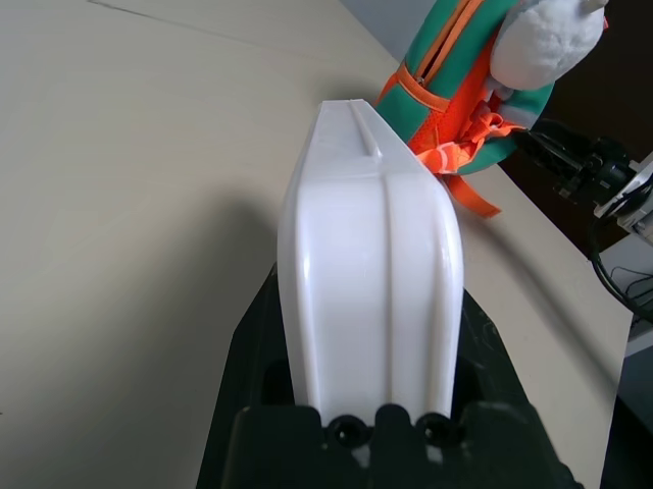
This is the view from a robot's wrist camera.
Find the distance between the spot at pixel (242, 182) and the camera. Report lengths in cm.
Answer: 31.8 centimeters
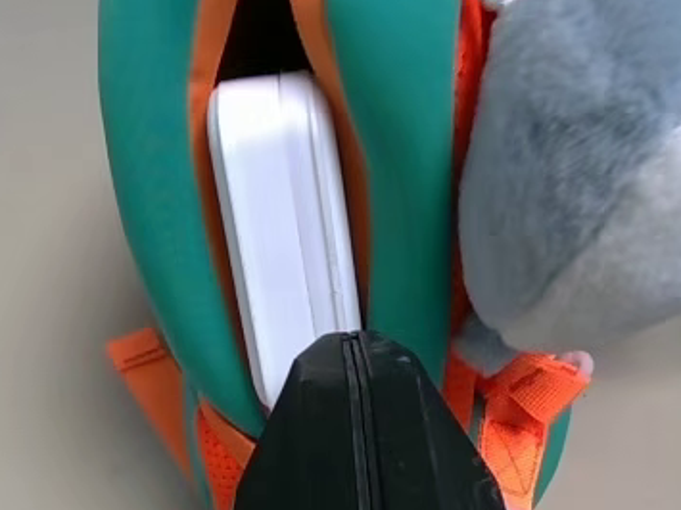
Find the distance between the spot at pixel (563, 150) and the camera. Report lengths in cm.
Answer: 14.3 centimeters
